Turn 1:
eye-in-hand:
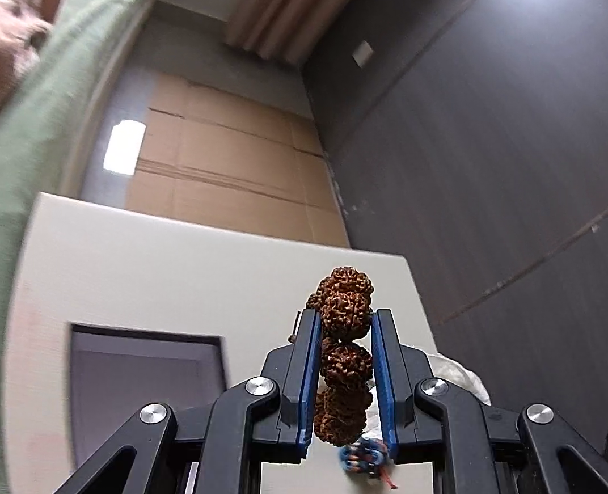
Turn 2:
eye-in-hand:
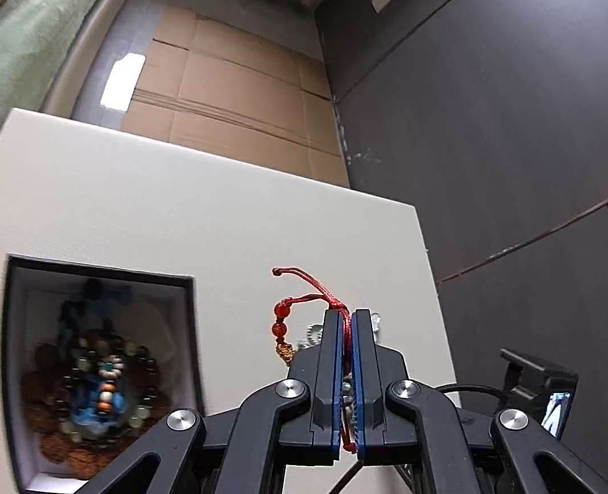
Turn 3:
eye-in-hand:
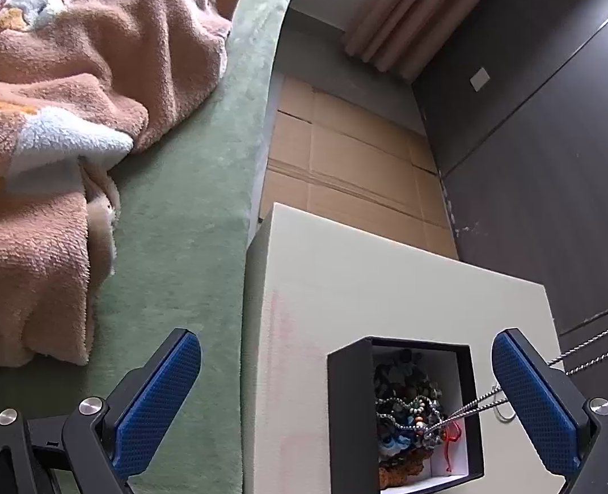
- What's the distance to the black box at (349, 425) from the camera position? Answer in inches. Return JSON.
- {"value_in": 8.3}
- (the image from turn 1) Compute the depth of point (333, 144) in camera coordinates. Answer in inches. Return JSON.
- {"value_in": 50.3}
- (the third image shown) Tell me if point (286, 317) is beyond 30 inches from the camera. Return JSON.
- {"value": false}
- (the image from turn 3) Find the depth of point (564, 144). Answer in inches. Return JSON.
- {"value_in": 29.9}
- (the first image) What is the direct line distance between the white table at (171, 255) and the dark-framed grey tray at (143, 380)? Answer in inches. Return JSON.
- {"value_in": 4.5}
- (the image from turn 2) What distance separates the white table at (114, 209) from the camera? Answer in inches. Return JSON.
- {"value_in": 8.6}
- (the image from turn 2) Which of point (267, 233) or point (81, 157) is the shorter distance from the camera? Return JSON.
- {"value": "point (81, 157)"}
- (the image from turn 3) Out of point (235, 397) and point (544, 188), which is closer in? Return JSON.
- {"value": "point (235, 397)"}
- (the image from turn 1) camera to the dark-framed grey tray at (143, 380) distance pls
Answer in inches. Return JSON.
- {"value_in": 8.8}
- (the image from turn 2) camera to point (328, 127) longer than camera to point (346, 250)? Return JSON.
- {"value": true}
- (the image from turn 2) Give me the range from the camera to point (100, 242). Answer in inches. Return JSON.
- {"value_in": 8.1}
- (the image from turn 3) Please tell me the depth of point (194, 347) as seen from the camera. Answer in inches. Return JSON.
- {"value_in": 4.3}
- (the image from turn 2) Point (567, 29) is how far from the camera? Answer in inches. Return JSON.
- {"value_in": 19.1}
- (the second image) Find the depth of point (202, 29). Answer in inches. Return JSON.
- {"value_in": 38.6}
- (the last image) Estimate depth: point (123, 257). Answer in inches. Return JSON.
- {"value_in": 9.2}
